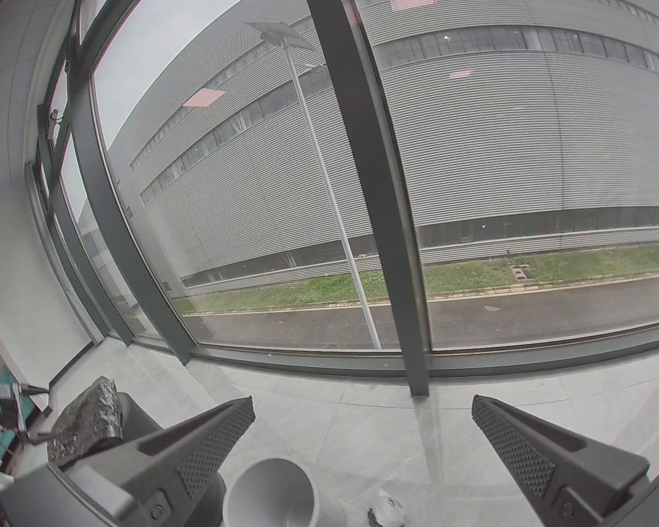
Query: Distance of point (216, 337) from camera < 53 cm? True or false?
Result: False.
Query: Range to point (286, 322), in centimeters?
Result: Approximately 96.4 cm.
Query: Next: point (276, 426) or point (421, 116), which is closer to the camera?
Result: Point (421, 116).
